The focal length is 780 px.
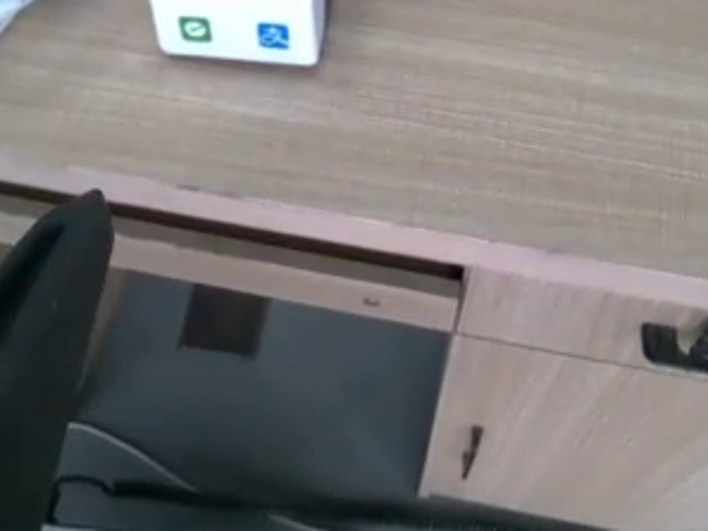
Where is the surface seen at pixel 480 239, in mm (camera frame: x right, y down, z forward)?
(67, -14, 412)

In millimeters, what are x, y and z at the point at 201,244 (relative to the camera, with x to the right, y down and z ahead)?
(-99, -14, 506)

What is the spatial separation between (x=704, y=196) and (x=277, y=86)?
0.248 m

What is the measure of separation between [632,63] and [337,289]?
0.755 feet

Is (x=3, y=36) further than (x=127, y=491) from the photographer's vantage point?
No

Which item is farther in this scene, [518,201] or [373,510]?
[373,510]

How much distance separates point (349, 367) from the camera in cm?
114.2

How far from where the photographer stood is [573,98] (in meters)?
0.457

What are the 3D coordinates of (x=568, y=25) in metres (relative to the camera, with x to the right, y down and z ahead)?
(0.134, -0.151, 0.486)

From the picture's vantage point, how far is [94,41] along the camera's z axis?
47.7 centimetres

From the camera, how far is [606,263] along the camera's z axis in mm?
407

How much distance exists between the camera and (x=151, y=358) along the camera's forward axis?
1151 mm

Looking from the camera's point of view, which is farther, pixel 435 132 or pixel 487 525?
pixel 487 525

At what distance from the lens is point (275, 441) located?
42.92 inches

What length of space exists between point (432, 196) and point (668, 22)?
206 millimetres

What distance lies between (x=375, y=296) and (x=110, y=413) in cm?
72.6

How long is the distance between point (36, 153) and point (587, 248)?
0.306m

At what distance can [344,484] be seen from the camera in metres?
1.061

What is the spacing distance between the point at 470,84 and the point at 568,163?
76mm

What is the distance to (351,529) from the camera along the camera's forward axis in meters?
1.043

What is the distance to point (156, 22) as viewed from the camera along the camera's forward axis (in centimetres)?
44.8
